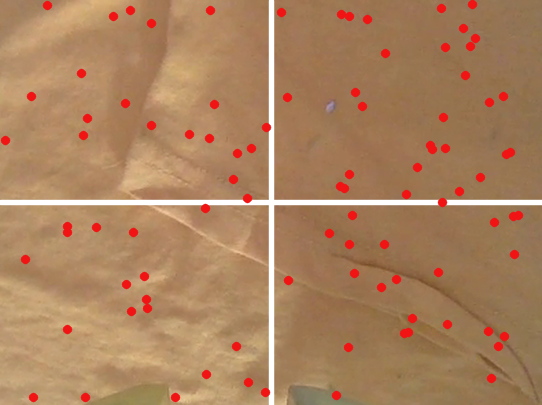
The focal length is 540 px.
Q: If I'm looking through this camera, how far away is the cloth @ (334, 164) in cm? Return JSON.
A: {"answer_cm": 18.0}
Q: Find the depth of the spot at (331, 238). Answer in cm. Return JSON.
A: {"answer_cm": 18.3}
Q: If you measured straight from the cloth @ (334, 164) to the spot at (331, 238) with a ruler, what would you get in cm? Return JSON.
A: {"answer_cm": 2.5}
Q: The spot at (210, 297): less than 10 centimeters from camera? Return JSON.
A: {"answer": false}
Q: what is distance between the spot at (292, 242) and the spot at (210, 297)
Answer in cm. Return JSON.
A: {"answer_cm": 3.6}
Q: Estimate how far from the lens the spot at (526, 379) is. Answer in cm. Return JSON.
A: {"answer_cm": 18.0}
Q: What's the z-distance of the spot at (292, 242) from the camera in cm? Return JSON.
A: {"answer_cm": 18.5}
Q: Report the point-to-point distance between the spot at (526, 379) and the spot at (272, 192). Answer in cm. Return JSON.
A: {"answer_cm": 10.2}
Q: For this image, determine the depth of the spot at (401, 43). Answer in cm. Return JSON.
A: {"answer_cm": 17.3}
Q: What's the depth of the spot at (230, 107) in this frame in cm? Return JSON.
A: {"answer_cm": 18.3}
